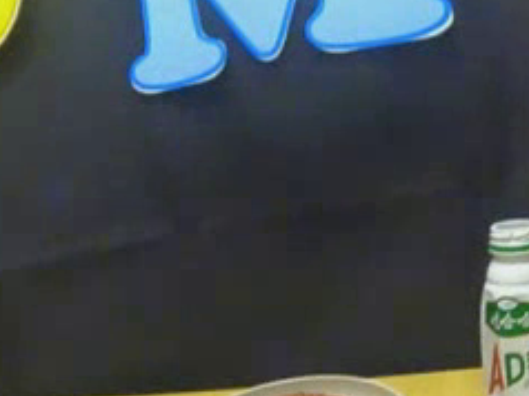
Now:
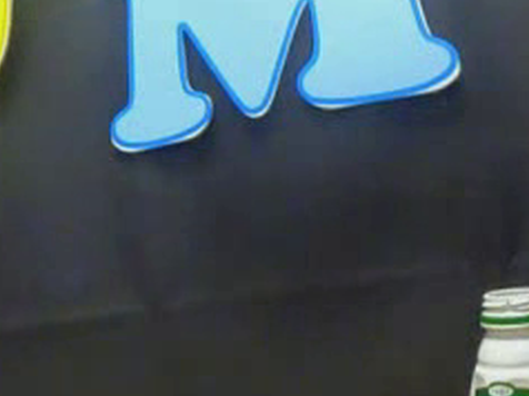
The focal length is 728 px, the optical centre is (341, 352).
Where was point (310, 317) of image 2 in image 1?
[326, 237]
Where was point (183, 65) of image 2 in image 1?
[196, 14]
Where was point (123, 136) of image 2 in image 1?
[142, 80]
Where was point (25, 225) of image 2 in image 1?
[55, 166]
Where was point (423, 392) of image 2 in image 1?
[428, 294]
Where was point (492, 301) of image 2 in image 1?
[497, 232]
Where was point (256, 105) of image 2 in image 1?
[268, 50]
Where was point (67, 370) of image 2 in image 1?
[106, 294]
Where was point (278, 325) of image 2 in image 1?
[299, 246]
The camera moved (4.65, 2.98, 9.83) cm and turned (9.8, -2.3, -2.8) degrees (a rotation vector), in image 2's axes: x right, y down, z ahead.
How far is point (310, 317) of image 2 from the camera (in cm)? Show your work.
Match in image 1: (326, 237)
Lens distortion: too large to triangulate
Depth by eye ≈ 66.2 cm
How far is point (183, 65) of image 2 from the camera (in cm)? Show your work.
Match in image 1: (196, 14)
Lens distortion: too large to triangulate
Depth by eye ≈ 65.6 cm
